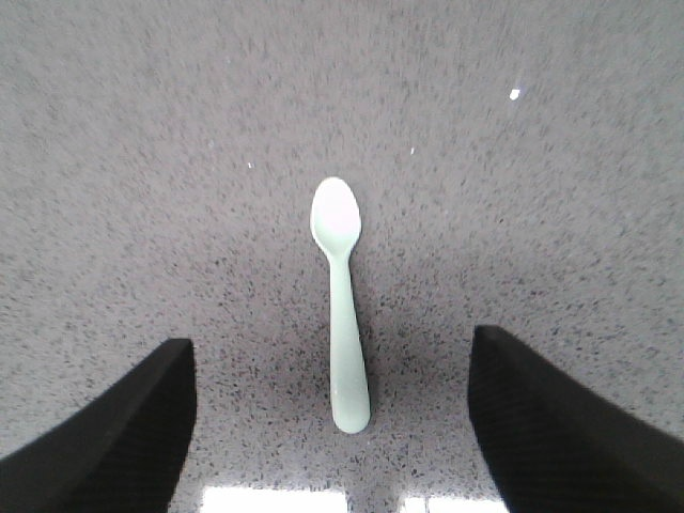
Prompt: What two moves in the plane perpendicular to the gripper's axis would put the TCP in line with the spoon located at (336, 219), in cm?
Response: Move the gripper 0.8 centimeters right and 4.6 centimeters down.

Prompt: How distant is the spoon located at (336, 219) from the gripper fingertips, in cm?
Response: I'd put it at 23.0 centimeters.

